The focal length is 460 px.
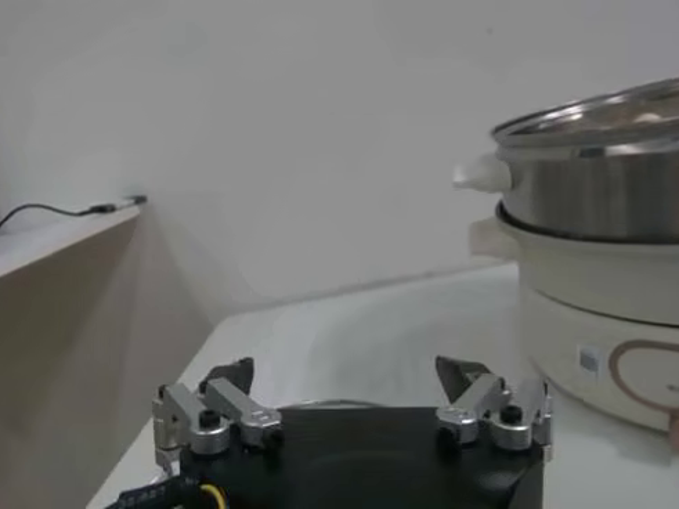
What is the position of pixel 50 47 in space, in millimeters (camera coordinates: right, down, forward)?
(-434, -310, 661)

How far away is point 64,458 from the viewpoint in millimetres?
885

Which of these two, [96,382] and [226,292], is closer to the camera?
[226,292]

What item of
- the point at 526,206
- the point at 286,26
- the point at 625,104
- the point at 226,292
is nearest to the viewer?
the point at 526,206

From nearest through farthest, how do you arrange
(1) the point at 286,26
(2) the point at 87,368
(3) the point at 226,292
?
(1) the point at 286,26 < (3) the point at 226,292 < (2) the point at 87,368

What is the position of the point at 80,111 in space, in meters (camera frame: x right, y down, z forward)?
(-0.400, -0.221, 0.684)

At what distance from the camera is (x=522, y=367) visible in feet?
1.429

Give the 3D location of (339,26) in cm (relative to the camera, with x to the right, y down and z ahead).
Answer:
(-0.1, -30.9, 61.9)

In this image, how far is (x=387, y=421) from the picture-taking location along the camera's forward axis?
171 millimetres

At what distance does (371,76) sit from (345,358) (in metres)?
0.384

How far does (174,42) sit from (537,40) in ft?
1.633

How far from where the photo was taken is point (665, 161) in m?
0.259

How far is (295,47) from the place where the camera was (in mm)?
631

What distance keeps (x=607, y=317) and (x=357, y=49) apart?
474 millimetres

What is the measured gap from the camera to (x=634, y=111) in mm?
472

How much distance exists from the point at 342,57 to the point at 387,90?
78 millimetres

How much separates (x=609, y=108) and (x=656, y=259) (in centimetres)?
26.3

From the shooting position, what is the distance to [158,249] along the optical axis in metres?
0.738

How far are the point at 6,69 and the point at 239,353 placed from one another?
1.871ft

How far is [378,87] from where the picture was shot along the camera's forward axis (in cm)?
63.6

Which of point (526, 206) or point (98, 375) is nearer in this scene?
point (526, 206)

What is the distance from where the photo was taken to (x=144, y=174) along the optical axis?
2.308 feet

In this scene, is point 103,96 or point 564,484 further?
point 103,96
